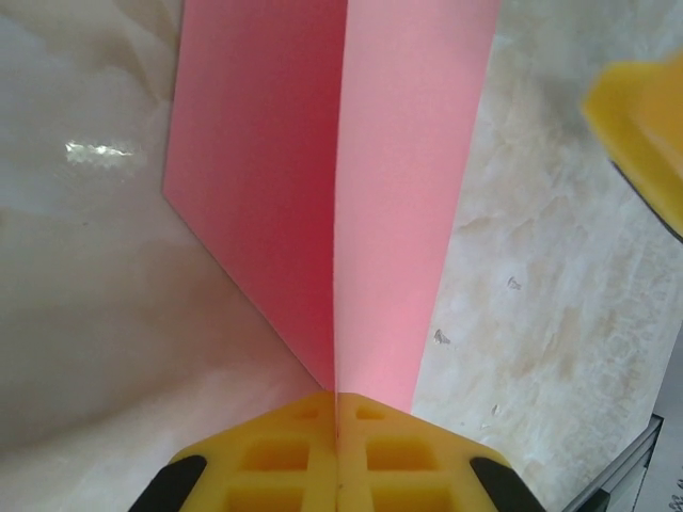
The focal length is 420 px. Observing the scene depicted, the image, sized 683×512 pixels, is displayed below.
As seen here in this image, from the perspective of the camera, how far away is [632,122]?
0.337 feet

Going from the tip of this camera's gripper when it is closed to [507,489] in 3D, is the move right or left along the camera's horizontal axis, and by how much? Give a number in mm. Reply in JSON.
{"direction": "right", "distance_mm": 22}

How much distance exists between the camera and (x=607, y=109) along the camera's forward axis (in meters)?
0.111

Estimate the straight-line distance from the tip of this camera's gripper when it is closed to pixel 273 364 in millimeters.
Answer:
31

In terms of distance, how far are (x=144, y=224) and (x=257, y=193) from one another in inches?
0.98

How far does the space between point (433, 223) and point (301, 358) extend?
0.064 metres

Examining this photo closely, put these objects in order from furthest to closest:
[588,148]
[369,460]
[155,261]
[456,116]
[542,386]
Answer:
[542,386] > [588,148] > [456,116] > [155,261] > [369,460]

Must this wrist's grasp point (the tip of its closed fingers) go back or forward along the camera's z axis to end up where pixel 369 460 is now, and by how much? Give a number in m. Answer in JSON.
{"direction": "back", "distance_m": 0.024}

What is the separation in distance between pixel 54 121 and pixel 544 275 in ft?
0.704

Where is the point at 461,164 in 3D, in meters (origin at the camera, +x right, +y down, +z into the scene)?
(0.045, -0.033, 0.147)

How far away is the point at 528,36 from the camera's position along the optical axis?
15.5 centimetres

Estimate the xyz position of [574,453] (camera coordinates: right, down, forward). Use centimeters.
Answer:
(19.8, 16.0, 34.2)

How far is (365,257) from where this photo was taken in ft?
0.407

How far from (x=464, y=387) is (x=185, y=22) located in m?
0.176

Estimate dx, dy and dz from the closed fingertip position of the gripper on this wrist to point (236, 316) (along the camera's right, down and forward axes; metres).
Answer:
(-0.026, -0.020, 0.013)

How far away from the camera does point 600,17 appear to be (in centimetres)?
18.6

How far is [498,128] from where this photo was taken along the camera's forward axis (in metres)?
0.158

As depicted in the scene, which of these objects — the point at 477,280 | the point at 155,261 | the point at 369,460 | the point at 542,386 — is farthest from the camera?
the point at 542,386

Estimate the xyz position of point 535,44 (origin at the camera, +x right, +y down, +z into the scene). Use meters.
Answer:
(0.077, -0.082, 0.159)

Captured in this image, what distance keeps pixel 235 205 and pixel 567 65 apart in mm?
167

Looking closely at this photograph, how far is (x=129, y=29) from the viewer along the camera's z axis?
0.077 metres

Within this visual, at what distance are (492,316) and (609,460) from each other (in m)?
0.375

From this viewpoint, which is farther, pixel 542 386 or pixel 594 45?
pixel 542 386

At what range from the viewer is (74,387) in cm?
8.7

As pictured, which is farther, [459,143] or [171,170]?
[459,143]

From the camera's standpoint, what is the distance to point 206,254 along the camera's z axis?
0.098m

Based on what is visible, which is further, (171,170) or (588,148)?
(588,148)
